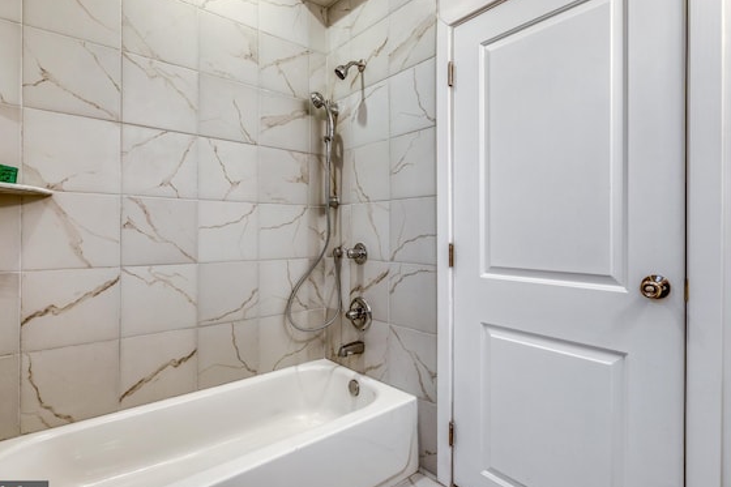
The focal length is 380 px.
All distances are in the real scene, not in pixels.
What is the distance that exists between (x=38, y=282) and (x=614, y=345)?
73.5 inches

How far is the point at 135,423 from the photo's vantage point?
150 centimetres

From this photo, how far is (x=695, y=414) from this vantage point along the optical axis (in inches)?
34.7

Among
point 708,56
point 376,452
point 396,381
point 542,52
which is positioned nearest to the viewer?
point 708,56

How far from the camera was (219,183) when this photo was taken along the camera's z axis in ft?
5.67

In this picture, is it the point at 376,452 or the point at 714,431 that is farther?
the point at 376,452

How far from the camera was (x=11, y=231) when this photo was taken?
1.32 metres

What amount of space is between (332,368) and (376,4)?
71.1 inches

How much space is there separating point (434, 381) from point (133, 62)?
1.76 meters

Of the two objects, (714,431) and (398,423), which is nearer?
(714,431)

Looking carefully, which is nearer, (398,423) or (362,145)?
(398,423)

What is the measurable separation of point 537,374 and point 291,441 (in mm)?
814

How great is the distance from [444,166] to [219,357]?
1.31 meters

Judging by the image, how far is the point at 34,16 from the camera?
52.4 inches

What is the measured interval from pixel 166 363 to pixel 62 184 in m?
0.80

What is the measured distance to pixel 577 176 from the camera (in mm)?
1086

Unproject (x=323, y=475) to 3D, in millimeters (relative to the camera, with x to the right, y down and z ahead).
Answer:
(-138, 766, 1279)

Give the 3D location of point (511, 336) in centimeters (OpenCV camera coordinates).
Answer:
(50, 31, 128)

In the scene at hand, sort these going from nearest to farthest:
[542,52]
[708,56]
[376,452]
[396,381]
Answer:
1. [708,56]
2. [542,52]
3. [376,452]
4. [396,381]

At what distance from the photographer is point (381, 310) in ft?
5.80

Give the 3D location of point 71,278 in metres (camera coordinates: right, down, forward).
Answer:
(-1.08, 0.13, 1.42)

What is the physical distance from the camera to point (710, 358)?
0.86 metres

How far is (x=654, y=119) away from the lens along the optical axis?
3.05 feet
